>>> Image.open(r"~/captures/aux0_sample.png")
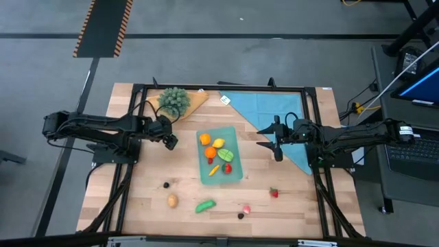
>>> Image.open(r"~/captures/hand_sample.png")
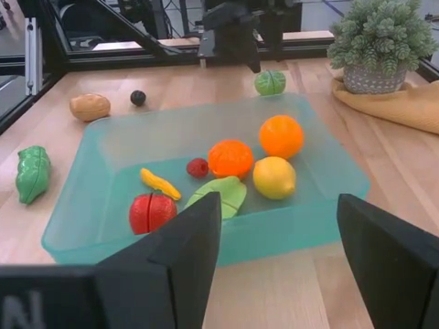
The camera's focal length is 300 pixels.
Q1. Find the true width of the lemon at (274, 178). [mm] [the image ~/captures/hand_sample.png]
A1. approx. 44 mm

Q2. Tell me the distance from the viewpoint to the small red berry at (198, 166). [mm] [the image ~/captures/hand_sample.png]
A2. approx. 344 mm

